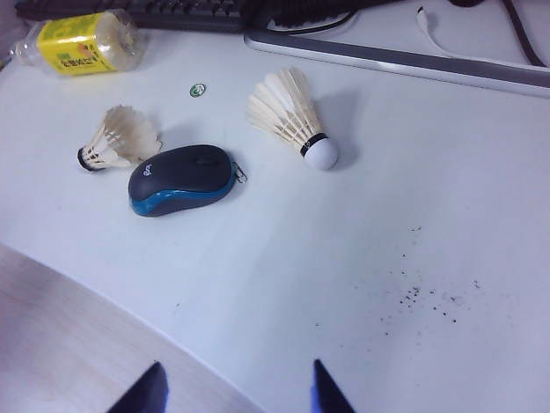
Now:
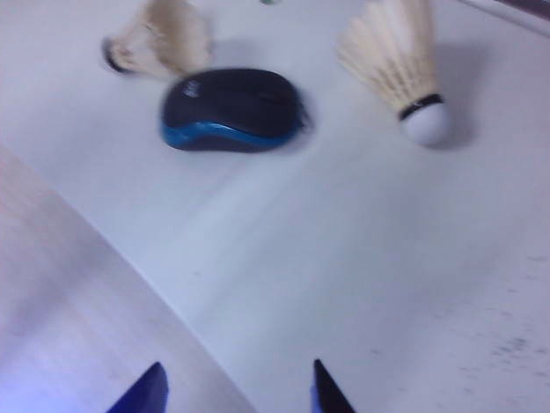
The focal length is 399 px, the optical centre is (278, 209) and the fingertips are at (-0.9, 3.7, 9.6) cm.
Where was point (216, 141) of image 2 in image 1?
[174, 203]
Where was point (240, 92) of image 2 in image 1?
[184, 163]
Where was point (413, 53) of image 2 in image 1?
[296, 110]
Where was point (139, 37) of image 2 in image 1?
[102, 142]
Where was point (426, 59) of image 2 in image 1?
[306, 112]
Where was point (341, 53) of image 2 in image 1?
[249, 120]
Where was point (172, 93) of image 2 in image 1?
[135, 176]
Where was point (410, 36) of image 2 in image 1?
[291, 99]
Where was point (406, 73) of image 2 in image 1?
[295, 124]
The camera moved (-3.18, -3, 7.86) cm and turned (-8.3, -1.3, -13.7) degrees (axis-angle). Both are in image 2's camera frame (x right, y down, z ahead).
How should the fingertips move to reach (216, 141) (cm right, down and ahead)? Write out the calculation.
Same point in image 1: (174, 203)
Lens distortion: small
Without the rotation = (174, 203) rotated by (8.3, 1.3, 13.7) degrees = (193, 122)
Shift in x = 193 − 216 = -23 px
Pixels from centre = 193 − 278 = -85 px
Depth = (focal length × move right − pixels from centre × move ahead) / shift = (399 × (-3.18) − (-85) × 7.86) / (-23) = (-1268.82 − (-668.1)) / (-23) = -600.72 / (-23) = 26.1 cm
Right of the camera = (x − centre x) × depth / focal length = (216 − 278) × 26.1 / 399 = -4.1 cm
Down from the camera = (y − centre y) × depth / focal length = (141 − 209) × 26.1 / 399 = -4.4 cm
From the fingertips = (right, down, depth) − fingertips = (-4.1, -4.4, 26.1) − (-0.9, 3.7, 9.6) = (-3.2, -8.1, 16.5) cm
Between the fingers? no
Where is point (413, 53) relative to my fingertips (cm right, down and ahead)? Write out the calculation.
Same point in image 1: (296, 110)
Lens distortion: small
Without the rotation = (296, 110) rotated by (8.3, 1.3, 13.7) degrees = (337, 55)
Shift in x = 337 − 413 = -76 px
Pixels from centre = 337 − 278 = 59 px
Depth = (focal length × move right − pixels from centre × move ahead) / shift = (399 × (-3.18) − 59 × 7.86) / (-76) = (-1268.82 − 463.74) / (-76) = -1732.56 / (-76) = 22.8 cm
Right of the camera = (x − centre x) × depth / focal length = (413 − 278) × 22.8 / 399 = 7.7 cm
Down from the camera = (y − centre y) × depth / focal length = (53 − 209) × 22.8 / 399 = -8.9 cm
From the fingertips = (right, down, depth) − fingertips = (7.7, -8.9, 22.8) − (-0.9, 3.7, 9.6) = (8.6, -12.6, 13.2) cm
Between the fingers? no
